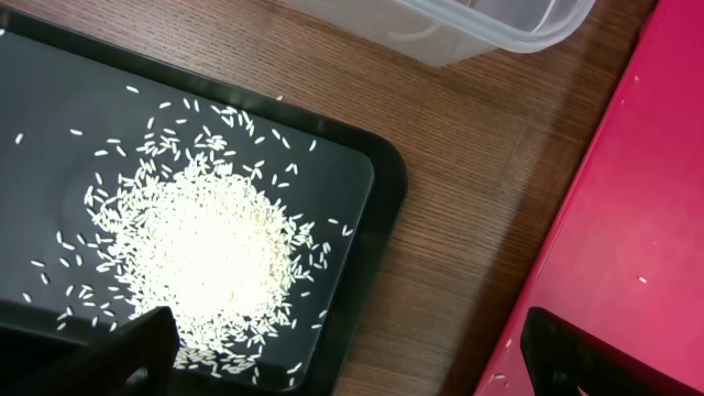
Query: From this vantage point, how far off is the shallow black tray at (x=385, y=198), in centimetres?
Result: Close to 21.4 cm.
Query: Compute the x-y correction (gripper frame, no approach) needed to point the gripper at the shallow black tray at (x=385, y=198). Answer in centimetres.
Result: The gripper should go 2.0 cm right and 2.2 cm down.
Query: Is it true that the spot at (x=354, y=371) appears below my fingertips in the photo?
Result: Yes.
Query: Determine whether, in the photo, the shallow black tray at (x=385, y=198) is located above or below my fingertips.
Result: The shallow black tray at (x=385, y=198) appears above the fingertips in the photo.
